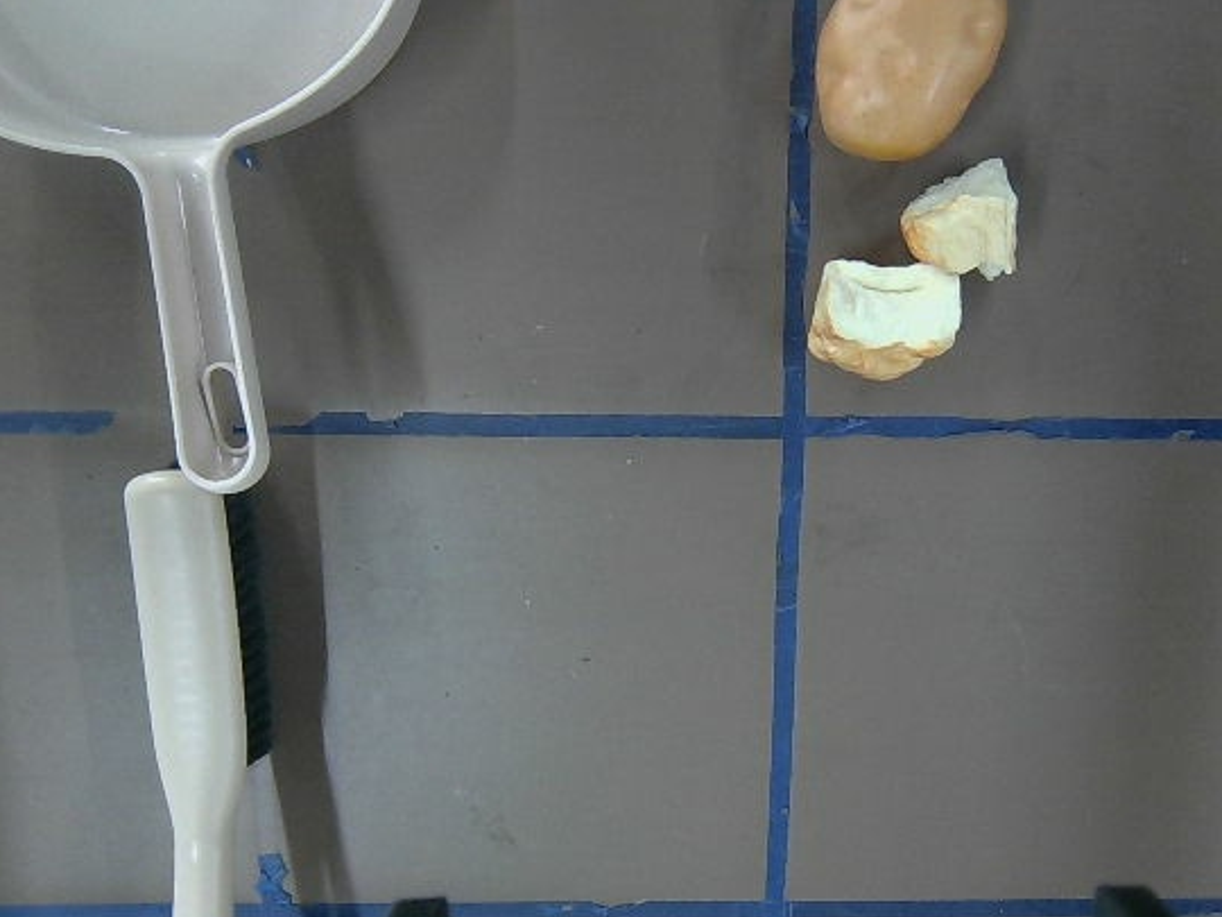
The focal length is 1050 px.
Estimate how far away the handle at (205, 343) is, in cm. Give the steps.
Actual span ~ 12.4 cm
Opposite edges: (177, 149), (228, 492)
Span in the image = sqrt((228 - 177)**2 + (492 - 149)**2) = 347 px
Distance = focal length * actual span / span in the image = 1050 * 12.4 / 347 = 37.5 cm
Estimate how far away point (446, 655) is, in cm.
48.9
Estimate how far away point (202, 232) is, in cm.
37.4
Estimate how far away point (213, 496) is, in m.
0.42
